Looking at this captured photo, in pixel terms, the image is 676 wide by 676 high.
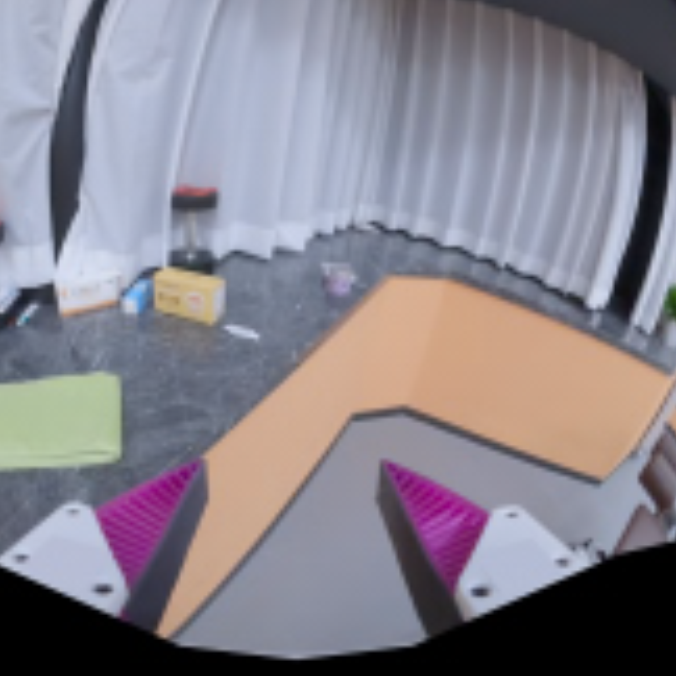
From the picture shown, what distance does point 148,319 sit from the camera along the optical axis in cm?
80.2

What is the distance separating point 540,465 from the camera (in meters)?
1.887

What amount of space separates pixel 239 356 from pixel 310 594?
0.933 m

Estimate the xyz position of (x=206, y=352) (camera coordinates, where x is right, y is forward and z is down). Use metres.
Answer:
(-0.278, 0.742, 0.032)

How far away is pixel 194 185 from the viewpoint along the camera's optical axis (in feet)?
3.217

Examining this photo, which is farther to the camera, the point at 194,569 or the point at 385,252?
the point at 385,252

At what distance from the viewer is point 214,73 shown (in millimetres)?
796

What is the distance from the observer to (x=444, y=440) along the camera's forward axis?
6.481ft

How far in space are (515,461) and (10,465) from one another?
228.3 cm

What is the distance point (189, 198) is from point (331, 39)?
2.530 feet

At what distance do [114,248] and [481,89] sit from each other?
195.8 centimetres

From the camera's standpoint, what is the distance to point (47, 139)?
540 mm

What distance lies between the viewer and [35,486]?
1.166 feet

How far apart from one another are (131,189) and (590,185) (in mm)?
2141

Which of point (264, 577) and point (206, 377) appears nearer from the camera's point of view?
point (206, 377)

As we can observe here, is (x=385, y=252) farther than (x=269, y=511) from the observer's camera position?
Yes

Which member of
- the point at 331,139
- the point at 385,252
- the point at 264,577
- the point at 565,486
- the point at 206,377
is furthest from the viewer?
the point at 565,486

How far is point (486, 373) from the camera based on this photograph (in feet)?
5.984

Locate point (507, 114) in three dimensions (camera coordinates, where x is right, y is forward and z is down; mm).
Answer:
(970, 1559, -1198)

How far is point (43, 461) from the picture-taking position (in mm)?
388

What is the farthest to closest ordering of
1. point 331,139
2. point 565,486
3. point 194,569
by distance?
point 565,486, point 331,139, point 194,569

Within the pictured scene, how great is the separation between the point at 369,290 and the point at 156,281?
0.689 metres

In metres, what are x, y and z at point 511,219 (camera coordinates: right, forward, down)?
(0.981, 1.796, -0.646)
